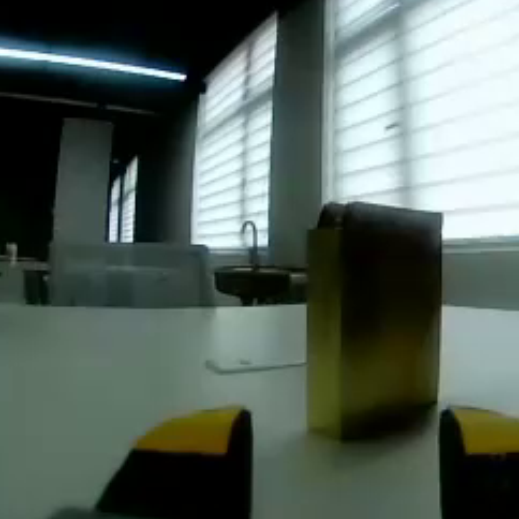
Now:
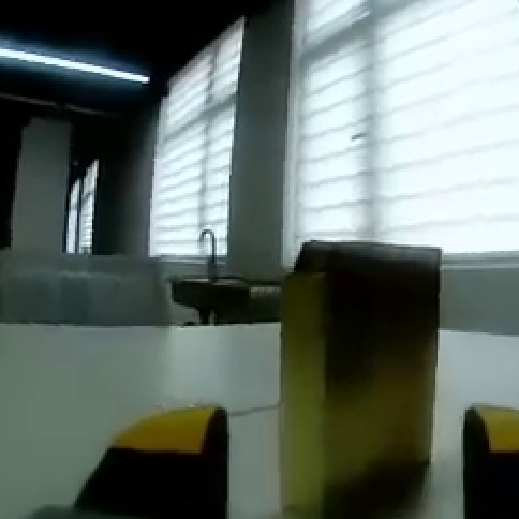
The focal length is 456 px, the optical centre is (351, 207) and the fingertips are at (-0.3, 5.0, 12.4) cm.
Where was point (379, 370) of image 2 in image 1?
[389, 313]
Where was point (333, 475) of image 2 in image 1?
[349, 404]
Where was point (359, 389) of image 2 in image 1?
[371, 331]
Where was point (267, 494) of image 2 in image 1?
[295, 422]
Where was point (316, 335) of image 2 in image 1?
[334, 284]
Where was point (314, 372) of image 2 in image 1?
[333, 317]
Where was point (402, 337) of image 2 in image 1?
[410, 289]
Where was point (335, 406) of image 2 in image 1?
[350, 346]
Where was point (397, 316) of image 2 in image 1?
[406, 271]
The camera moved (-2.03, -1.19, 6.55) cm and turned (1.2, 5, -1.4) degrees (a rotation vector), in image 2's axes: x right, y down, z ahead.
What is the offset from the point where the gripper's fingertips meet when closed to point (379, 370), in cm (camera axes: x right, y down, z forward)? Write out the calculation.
Same point in image 1: (389, 313)
Lens distortion: too large to triangulate
Depth ≈ 26.4 cm
Right of the camera ≈ 1.7 cm
Down from the camera ≈ 9.9 cm
Offset = (right, down, depth) - fingertips = (1.7, 9.9, 26.4) - (-0.3, 5.0, 12.4) = (2.0, 4.9, 14.0) cm
Is that point where the fingertips would close? no
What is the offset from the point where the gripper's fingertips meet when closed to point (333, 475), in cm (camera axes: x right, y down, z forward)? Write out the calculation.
Same point in image 1: (349, 404)
Lens distortion: too large to triangulate
Depth ≈ 22.6 cm
Right of the camera ≈ -1.0 cm
Down from the camera ≈ 15.1 cm
Offset = (right, down, depth) - fingertips = (-1.0, 15.1, 22.6) - (-0.3, 5.0, 12.4) = (-0.7, 10.1, 10.2) cm
Is that point where the fingertips would close? no
